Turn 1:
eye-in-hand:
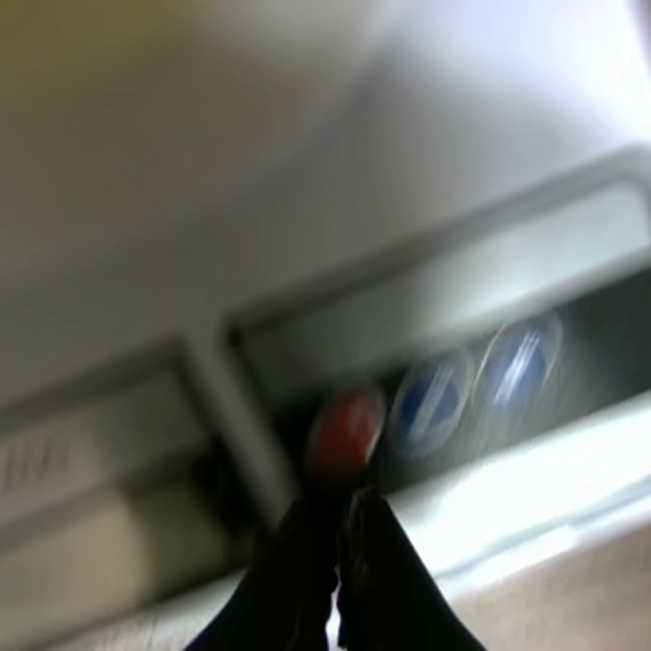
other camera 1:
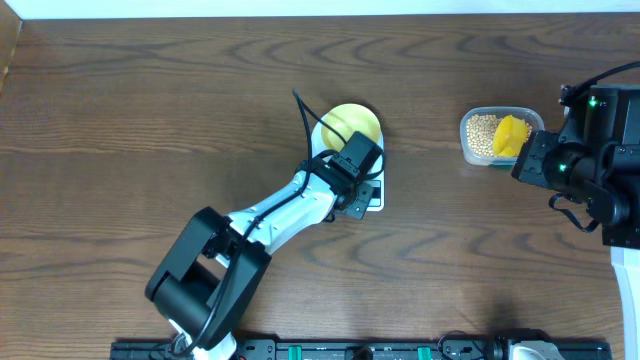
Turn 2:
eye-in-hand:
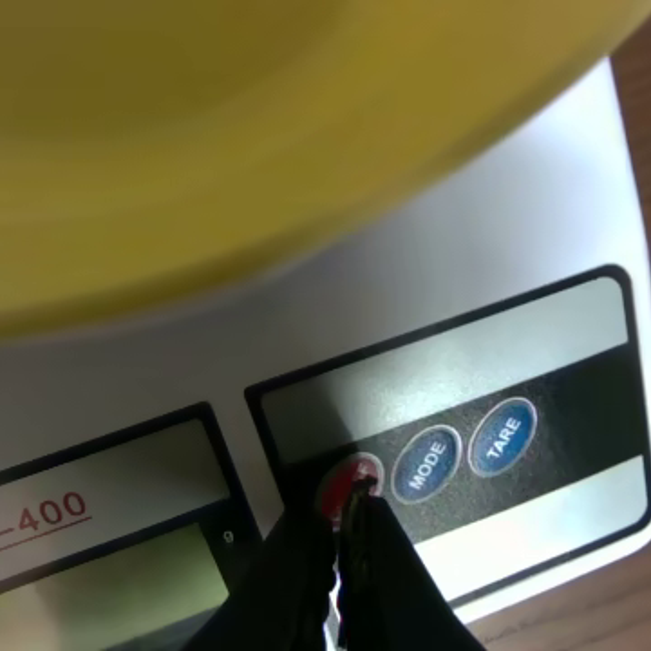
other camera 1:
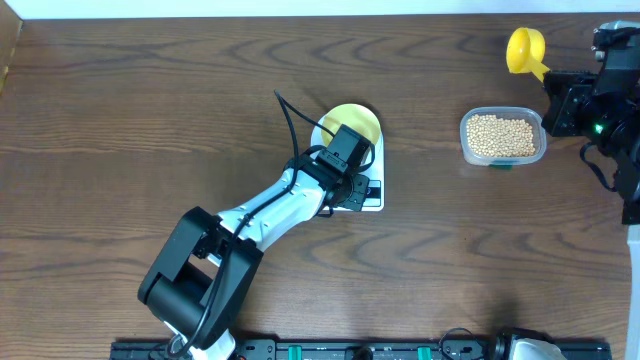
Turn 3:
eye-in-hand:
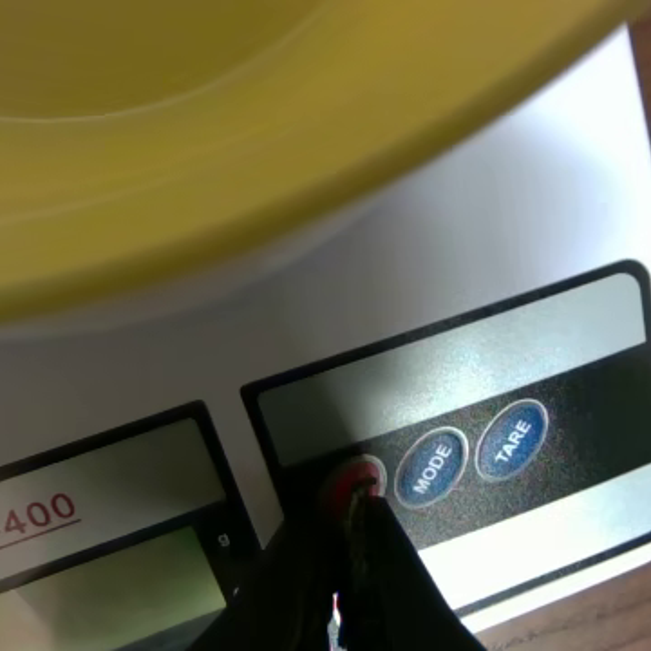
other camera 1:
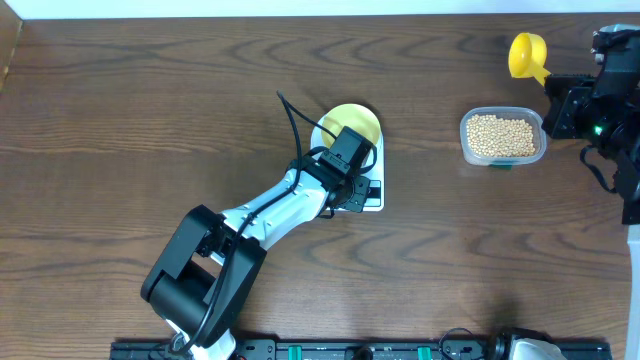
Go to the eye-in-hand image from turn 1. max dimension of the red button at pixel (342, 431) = 1.7 cm
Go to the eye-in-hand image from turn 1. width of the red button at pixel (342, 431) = 1.0 cm
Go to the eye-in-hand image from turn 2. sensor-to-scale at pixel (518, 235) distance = 9.6 cm
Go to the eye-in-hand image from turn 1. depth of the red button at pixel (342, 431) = 9.1 cm
